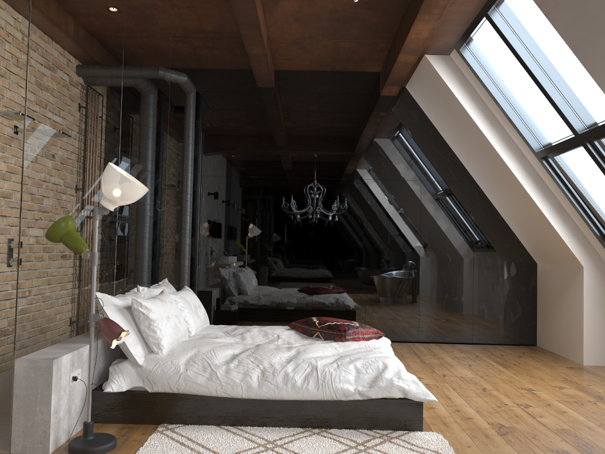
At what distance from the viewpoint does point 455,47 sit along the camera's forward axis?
5.26 metres

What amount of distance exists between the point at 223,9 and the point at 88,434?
3848 mm

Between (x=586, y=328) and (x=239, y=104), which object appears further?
(x=239, y=104)

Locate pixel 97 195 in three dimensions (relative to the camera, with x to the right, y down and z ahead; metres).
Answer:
(-1.50, -0.23, 3.84)

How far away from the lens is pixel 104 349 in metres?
3.51

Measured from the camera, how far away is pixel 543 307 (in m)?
6.27

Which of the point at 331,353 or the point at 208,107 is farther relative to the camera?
the point at 208,107

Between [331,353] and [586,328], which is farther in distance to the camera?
[586,328]

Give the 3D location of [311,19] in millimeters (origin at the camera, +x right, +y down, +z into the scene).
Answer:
(90, -2031, 5123)

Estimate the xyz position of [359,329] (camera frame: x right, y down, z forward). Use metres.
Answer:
(0.46, 0.82, 4.19)

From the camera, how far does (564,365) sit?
534 centimetres

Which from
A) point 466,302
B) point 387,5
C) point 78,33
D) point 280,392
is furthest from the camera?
point 466,302

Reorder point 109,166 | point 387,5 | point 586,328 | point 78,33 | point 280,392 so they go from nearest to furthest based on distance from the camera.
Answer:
1. point 109,166
2. point 280,392
3. point 78,33
4. point 387,5
5. point 586,328

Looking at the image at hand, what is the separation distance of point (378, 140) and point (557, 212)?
224 centimetres

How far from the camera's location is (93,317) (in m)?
2.92

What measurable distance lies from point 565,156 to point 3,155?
5022 mm

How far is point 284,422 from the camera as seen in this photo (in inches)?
128

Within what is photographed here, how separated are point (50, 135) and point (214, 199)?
346 centimetres

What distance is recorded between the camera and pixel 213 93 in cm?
661

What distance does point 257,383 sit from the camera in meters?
3.28

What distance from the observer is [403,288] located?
255 inches

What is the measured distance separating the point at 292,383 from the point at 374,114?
4197mm

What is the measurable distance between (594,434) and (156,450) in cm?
266
